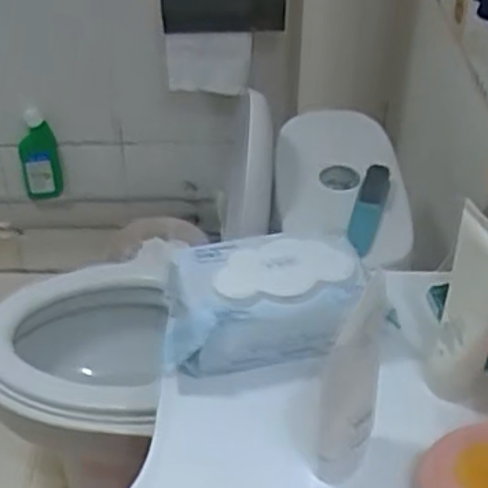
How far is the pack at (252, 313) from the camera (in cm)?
68.6
